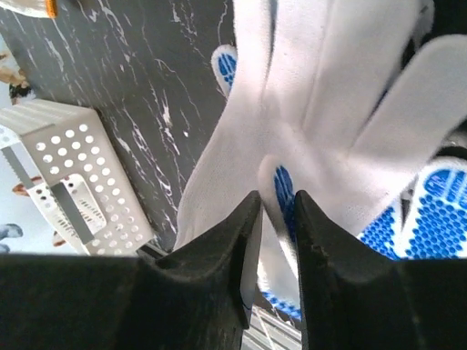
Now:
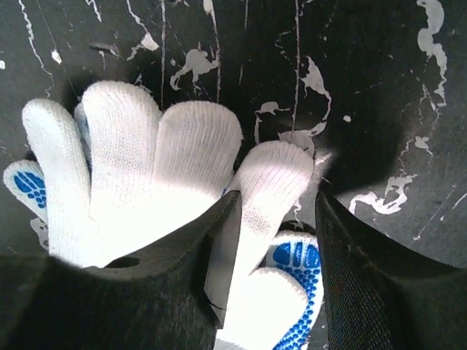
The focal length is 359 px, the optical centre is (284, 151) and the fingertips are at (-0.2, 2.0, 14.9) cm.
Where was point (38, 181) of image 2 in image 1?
[234, 64]
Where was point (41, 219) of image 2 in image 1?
[227, 105]
